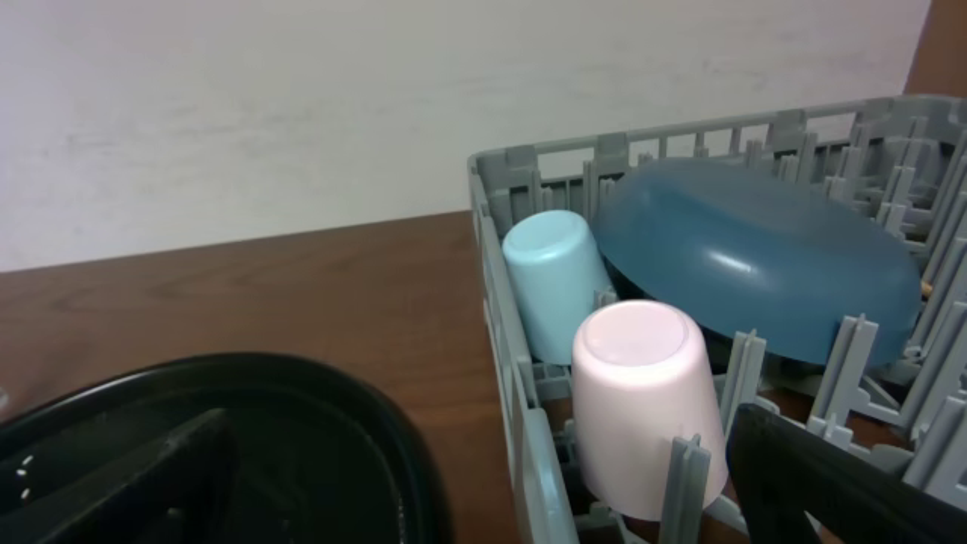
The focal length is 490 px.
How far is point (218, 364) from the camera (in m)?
0.379
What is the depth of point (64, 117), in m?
0.539
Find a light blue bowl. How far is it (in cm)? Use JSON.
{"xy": [730, 242], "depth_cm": 26.2}
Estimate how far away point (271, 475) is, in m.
0.301
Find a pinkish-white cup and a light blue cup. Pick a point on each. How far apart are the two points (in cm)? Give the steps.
Pinkish-white cup: at (645, 402), depth ≈ 19.8 cm
Light blue cup: at (555, 266), depth ≈ 29.6 cm
Gap across the image ≈ 6.0 cm
Depth gap = 29.6 - 19.8 = 9.8 cm
Total distance = sqrt(gap across the image^2 + depth gap^2) = sqrt(6.0^2 + 9.8^2) = 11.5 cm
